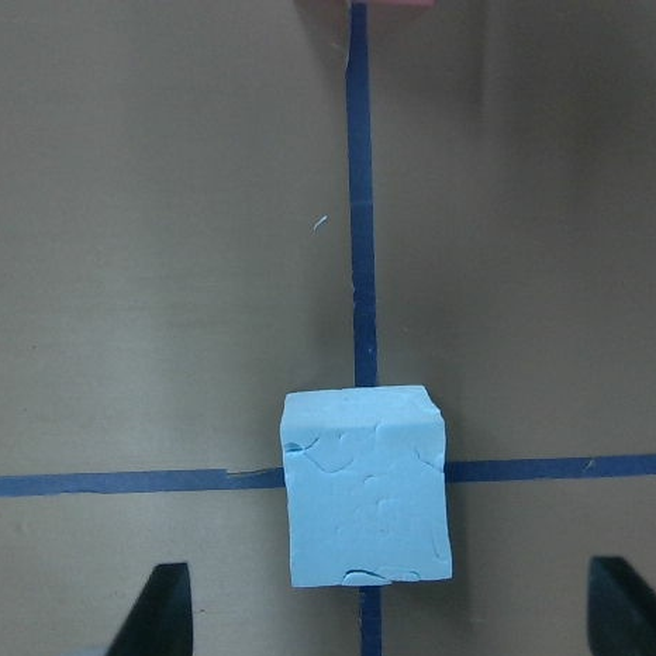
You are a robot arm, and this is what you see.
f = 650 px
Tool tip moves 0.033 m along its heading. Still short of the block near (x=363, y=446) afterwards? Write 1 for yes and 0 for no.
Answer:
1
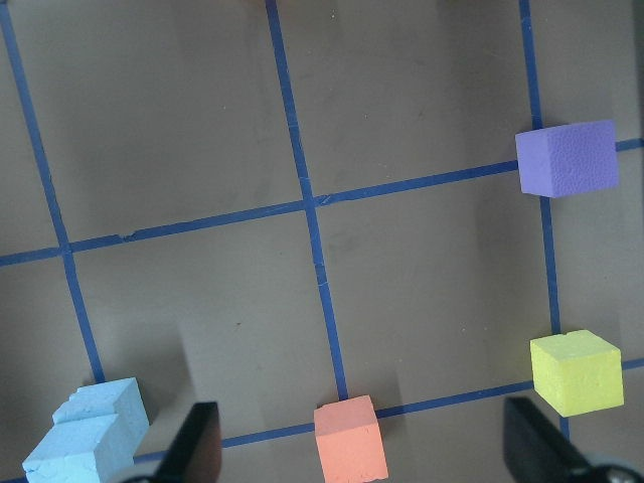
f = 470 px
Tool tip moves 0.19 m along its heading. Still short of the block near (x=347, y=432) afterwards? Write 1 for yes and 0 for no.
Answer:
1
